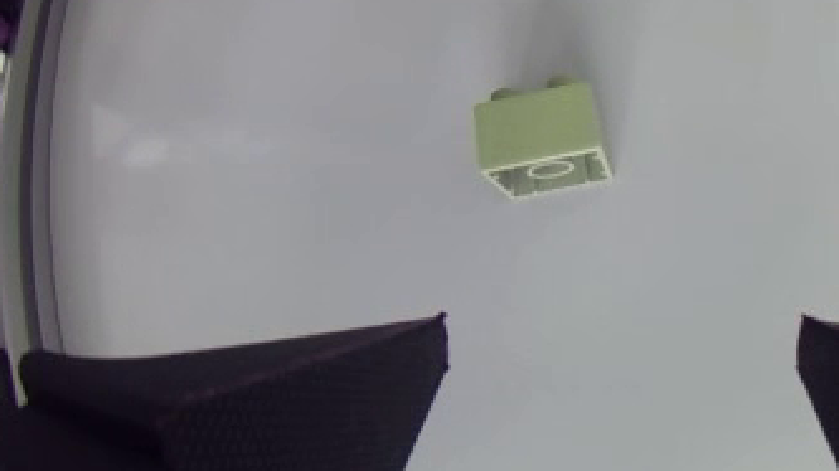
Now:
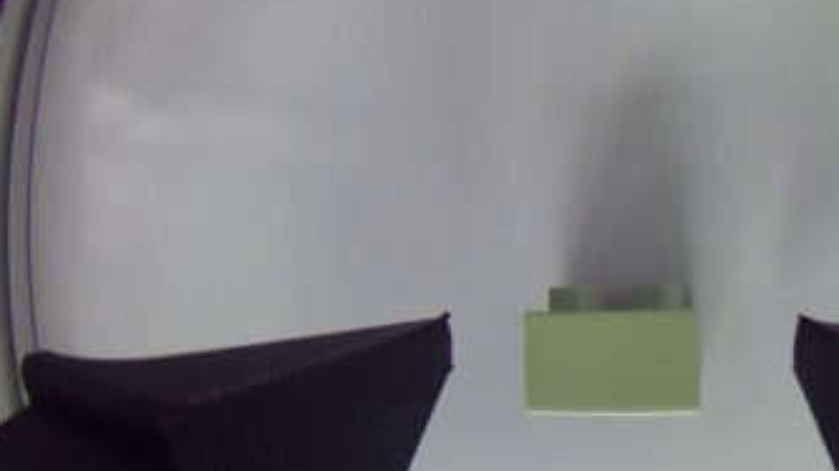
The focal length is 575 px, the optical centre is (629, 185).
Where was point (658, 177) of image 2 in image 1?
[566, 41]
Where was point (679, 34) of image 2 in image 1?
out of view
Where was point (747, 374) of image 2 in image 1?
[650, 165]
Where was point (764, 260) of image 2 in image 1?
[650, 83]
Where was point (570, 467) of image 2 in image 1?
[523, 264]
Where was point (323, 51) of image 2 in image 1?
[314, 8]
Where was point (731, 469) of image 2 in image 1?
[652, 245]
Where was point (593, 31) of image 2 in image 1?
out of view
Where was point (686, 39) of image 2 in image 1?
out of view
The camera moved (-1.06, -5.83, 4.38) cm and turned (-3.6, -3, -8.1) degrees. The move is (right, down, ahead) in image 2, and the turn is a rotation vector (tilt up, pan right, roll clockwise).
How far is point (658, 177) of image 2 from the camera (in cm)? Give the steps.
Match in image 1: (566, 41)
Lens distortion: small
Corrected for the turn = (566, 41) rotated by (3.6, 3, 8.1) degrees = (619, -3)
Disparity in y = -3 - 177 = -180 px
Pixels from centre = -3 - 185 = -188 px
Depth = (focal length * move down - pixels from centre * move ahead) / disparity = (575 * (-5.83) - (-188) * 4.38) / (-180) = (-3352.25 - (-823.44)) / (-180) = -2528.81 / (-180) = 14.0 cm
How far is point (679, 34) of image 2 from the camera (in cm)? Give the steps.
Match in image 1: out of view, so can't triangulate
Depth: about 14.2 cm
